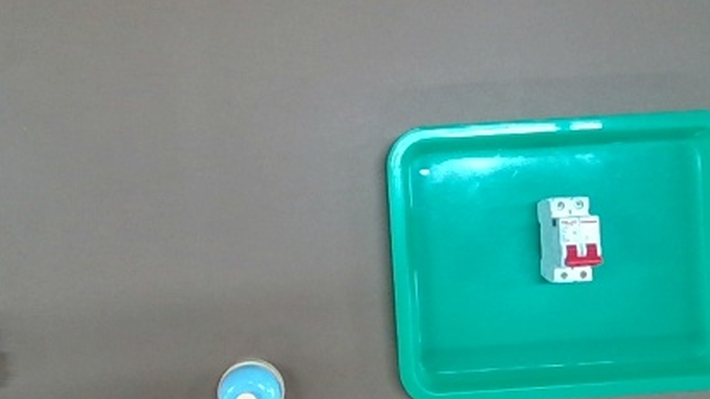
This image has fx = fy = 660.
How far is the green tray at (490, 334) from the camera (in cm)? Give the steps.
True size ≈ 26.1 cm
Edges: (560, 120), (577, 395)
Apparent size = √((577 - 560)² + (395 - 120)²) = 276 px
Depth = focal length · true size / apparent size = 660 · 26.1 / 276 = 62.4 cm
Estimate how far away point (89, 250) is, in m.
0.65
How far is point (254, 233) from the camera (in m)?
0.65
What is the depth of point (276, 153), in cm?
64.5
